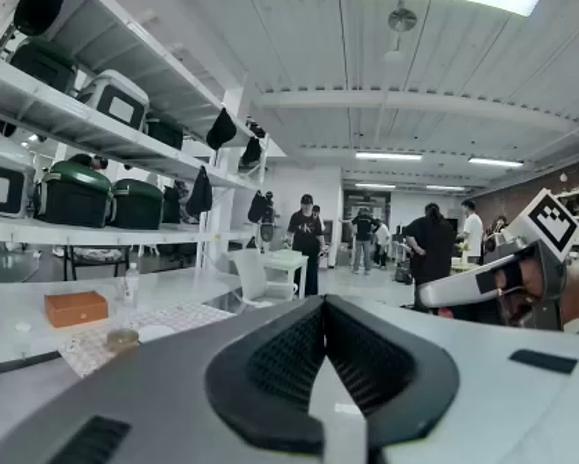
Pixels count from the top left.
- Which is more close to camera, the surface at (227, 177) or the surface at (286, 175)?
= surface at (227, 177)
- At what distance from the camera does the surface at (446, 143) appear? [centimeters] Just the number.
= 303
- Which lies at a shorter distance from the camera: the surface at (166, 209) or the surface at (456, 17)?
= surface at (456, 17)
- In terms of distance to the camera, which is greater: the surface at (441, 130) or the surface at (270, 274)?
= surface at (441, 130)
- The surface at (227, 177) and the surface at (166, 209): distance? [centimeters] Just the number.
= 159
